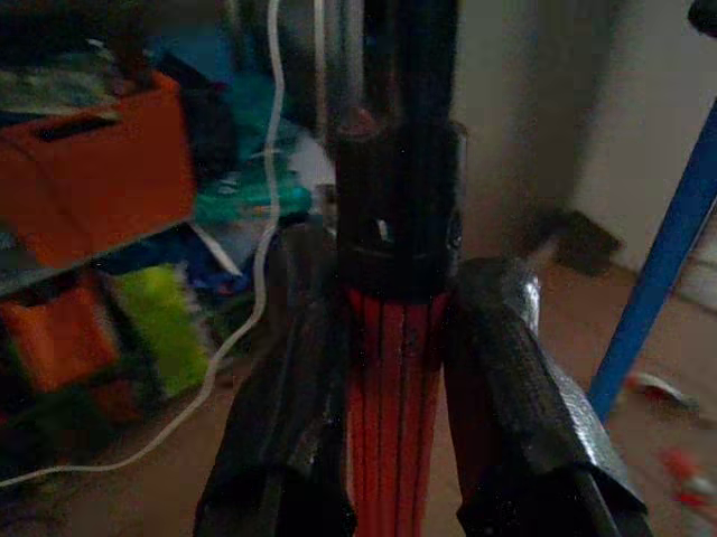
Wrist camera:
Prompt: Which lies at the greater depth: the red handle at pixel (390, 403) or the point at (158, 222)?
Response: the point at (158, 222)

Prompt: Which lies at the greater depth: the point at (376, 161) or the point at (189, 332)?
Response: the point at (189, 332)

Prompt: Which lies at the greater depth: the point at (119, 229) or the point at (169, 393)?
Response: the point at (169, 393)

Prompt: Which lies at the greater depth: the point at (403, 323) or the point at (319, 135)?
Response: the point at (319, 135)

Prompt: What's the 3D distance the red handle at pixel (390, 403) to the point at (189, 332)?
Response: 87 cm

Prompt: So how far is the point at (169, 393) from the point at (319, 135)?
Response: 61 cm

